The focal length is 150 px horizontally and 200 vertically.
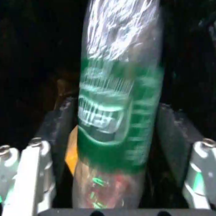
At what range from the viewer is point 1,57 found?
0.546ft

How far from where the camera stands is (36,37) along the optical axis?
0.175 m

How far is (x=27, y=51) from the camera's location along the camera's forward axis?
0.585 feet

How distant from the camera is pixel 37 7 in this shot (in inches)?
6.20

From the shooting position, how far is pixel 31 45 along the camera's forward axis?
0.177 meters
